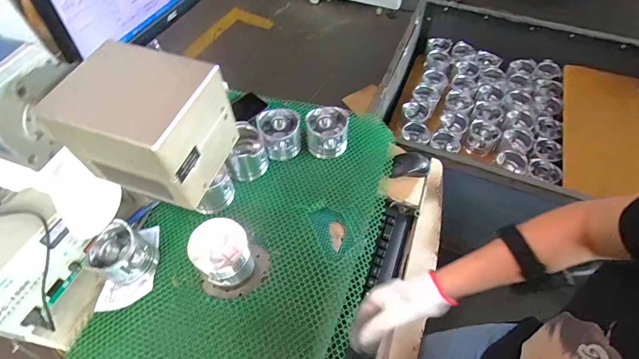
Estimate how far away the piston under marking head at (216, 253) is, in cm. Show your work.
Endpoints: (220, 217), (220, 288)
Physical span ≈ 11.9 cm
Apparent span = 288 - 217 = 71 px
Focal length ≈ 350 px
Distance from the camera = focal length × physical span / apparent span = 350 × 11.9 / 71 = 58.7 cm
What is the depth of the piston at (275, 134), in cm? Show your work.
Endpoints: (278, 108), (278, 161)
Physical span ≈ 11.7 cm
Apparent span = 161 - 108 = 53 px
Distance from the camera = focal length × physical span / apparent span = 350 × 11.7 / 53 = 77.3 cm
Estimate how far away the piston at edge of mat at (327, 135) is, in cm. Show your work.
Endpoints: (327, 106), (327, 159)
Physical span ≈ 11.7 cm
Apparent span = 159 - 106 = 53 px
Distance from the camera = focal length × physical span / apparent span = 350 × 11.7 / 53 = 77.3 cm
